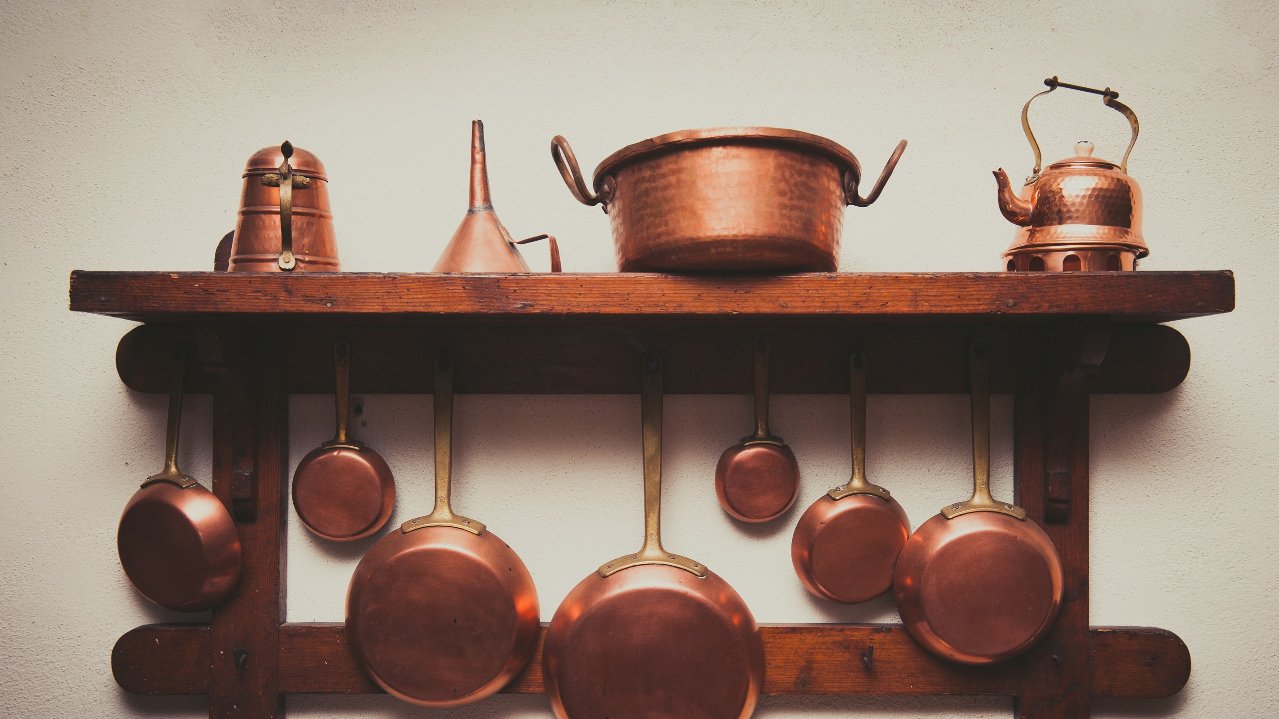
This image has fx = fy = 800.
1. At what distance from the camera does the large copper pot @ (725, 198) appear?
~753mm
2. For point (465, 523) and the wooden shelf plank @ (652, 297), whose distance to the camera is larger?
point (465, 523)
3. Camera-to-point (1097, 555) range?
~986mm
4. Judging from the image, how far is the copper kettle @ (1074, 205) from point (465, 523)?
~777mm
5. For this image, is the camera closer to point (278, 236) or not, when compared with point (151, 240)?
yes
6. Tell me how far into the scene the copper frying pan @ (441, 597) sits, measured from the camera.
~943mm
